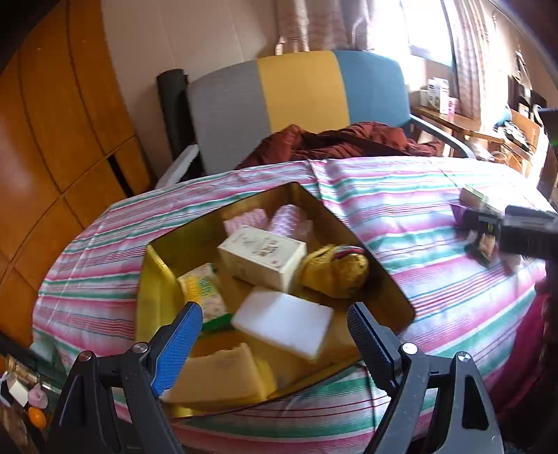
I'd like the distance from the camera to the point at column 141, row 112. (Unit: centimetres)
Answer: 99.9 centimetres
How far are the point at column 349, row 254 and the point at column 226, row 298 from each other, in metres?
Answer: 0.165 metres
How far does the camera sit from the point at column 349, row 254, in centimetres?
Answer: 21.2 centimetres
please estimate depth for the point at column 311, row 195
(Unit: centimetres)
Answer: 30.6 centimetres
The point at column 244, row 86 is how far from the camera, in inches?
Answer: 31.5 inches
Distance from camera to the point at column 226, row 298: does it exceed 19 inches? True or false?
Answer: false
